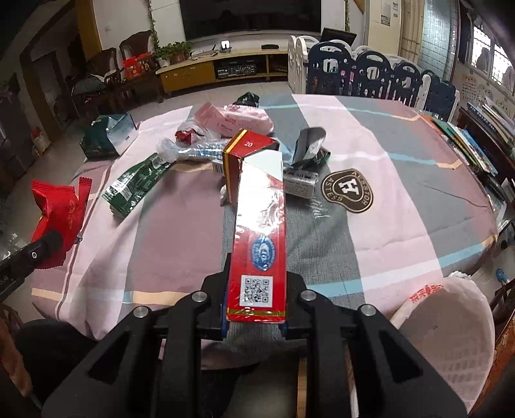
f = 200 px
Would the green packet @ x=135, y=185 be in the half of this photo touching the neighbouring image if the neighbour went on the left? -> Yes.
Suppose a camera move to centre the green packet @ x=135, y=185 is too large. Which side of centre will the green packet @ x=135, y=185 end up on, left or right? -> Right.
